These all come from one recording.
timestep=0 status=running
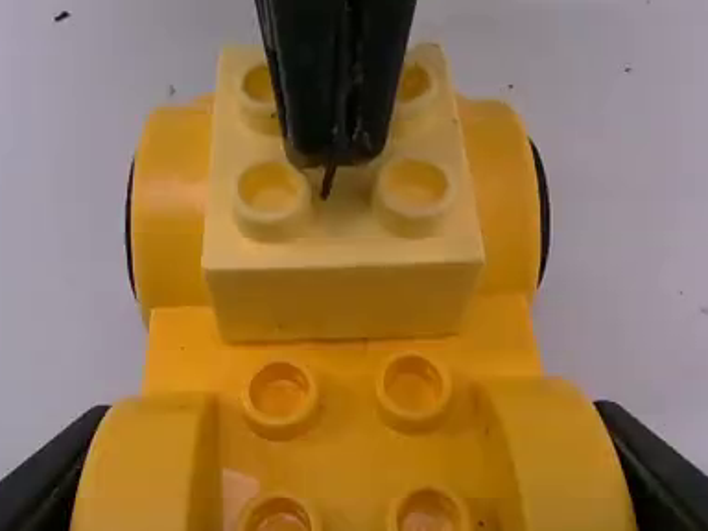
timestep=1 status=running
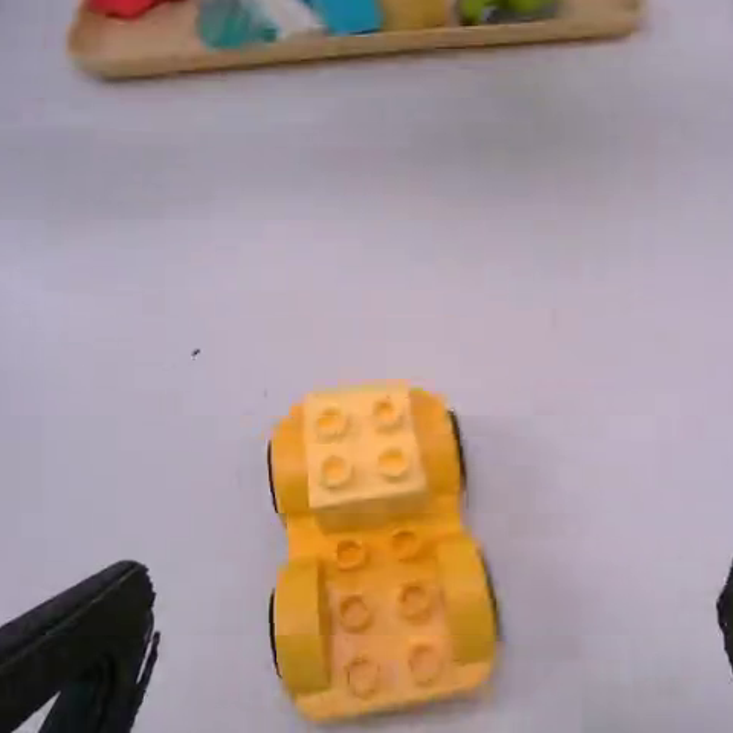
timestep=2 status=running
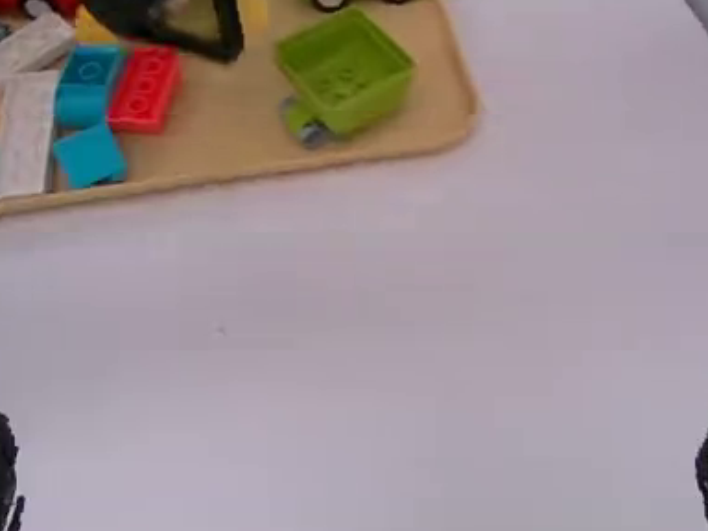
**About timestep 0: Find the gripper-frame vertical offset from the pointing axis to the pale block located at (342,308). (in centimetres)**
2.0 cm up in the tool frame.

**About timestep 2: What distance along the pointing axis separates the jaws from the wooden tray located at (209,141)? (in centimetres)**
Estimated 33.7 cm.

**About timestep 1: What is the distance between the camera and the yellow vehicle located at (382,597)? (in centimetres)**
Roughly 16.3 cm from the viewpoint.

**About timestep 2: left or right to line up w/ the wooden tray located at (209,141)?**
Left, that's it.

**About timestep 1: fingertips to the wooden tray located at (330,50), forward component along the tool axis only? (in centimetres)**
35.4 cm.

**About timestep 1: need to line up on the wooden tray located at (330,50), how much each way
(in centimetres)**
Shift 6.9 cm to the left and 9.2 cm up.

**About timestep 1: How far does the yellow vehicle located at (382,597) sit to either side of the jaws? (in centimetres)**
About 1.6 cm to the left.

